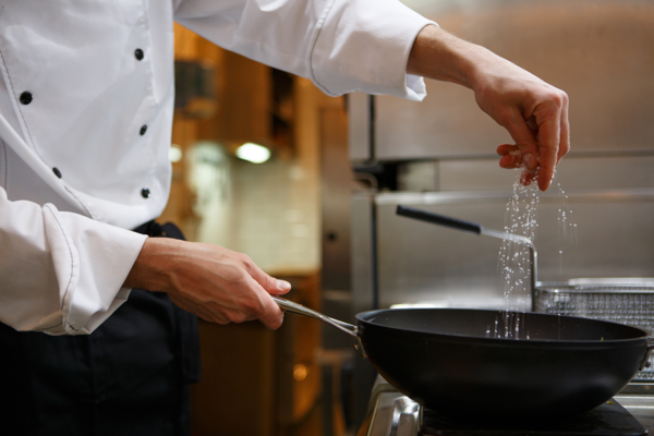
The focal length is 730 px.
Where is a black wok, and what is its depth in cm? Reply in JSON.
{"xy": [496, 360], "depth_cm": 77.3}
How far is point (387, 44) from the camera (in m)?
1.057
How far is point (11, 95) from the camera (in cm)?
98.5
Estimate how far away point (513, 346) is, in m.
0.765
